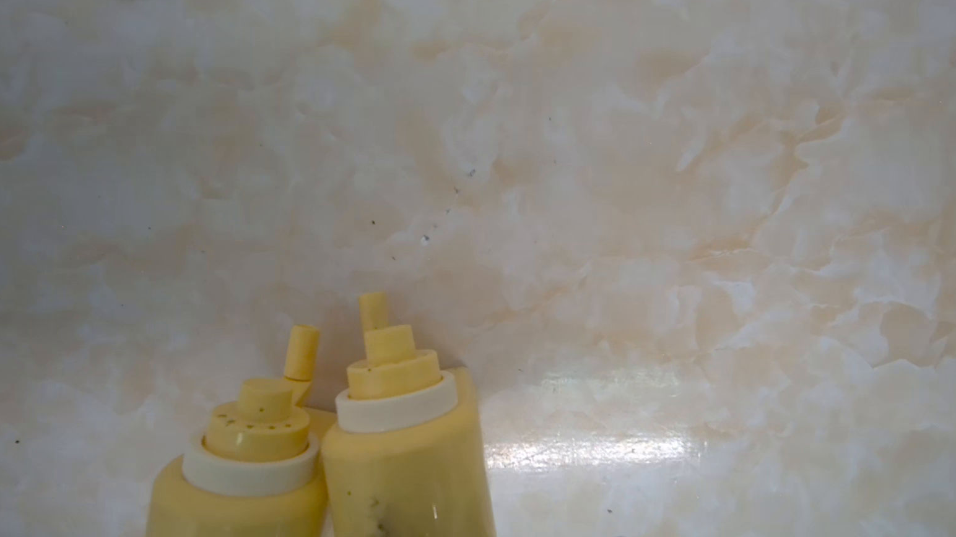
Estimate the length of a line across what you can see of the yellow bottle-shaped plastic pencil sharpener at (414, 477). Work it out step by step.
Physical span ≈ 4.3 cm
Endpoints: (329, 490), (485, 468)
Span in the image = √((485 - 329)² + (490 - 468)²) = 158 px
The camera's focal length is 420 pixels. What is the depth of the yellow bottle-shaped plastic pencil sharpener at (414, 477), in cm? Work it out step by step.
Depth = focal length · physical span / span in the image = 420 · 4.3 / 158 = 11.4 cm
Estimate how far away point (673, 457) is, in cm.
19.9
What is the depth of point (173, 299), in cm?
17.6
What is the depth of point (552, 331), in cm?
18.8
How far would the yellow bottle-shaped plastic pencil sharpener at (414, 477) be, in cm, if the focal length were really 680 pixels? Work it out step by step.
Depth = focal length · physical span / span in the image = 680 · 4.3 / 158 = 18.5 cm
